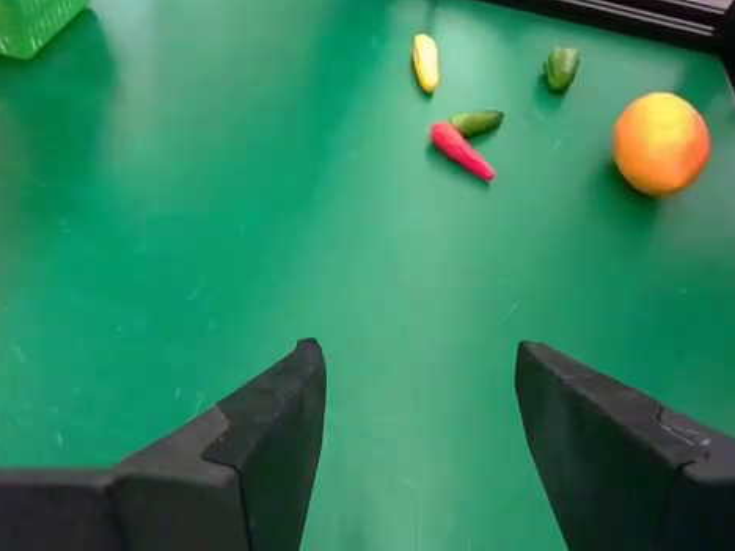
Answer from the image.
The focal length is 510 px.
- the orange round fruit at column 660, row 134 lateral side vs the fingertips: right
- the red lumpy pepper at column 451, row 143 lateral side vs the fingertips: right
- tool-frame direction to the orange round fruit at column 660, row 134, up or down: up
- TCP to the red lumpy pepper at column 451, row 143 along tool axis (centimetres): 25.6
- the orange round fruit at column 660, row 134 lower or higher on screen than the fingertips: higher
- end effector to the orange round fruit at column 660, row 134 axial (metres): 0.238
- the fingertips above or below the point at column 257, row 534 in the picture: above
